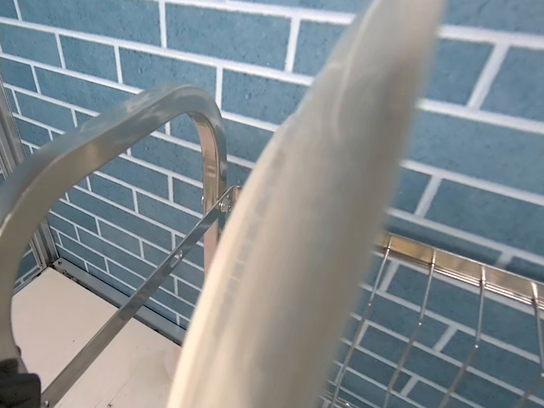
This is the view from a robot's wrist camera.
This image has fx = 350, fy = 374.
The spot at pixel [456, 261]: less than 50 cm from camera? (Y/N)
Y
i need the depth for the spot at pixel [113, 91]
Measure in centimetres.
38.4 cm.
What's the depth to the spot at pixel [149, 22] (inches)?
I'd say 13.0 in.
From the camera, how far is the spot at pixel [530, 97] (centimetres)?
Depth: 25.9 cm.
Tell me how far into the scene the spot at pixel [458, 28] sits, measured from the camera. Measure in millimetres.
Its depth is about 256 mm.
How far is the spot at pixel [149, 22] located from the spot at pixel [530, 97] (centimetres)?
Somewhere around 28.9 cm.
